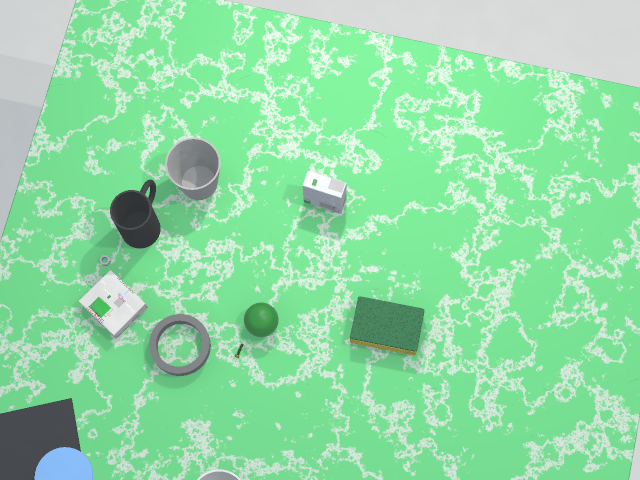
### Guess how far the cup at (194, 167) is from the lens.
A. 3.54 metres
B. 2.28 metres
B

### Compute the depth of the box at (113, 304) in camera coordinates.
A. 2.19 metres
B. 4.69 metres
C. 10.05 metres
A

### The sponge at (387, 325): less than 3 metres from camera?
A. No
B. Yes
B

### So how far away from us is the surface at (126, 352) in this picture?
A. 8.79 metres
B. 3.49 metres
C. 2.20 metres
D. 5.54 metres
C

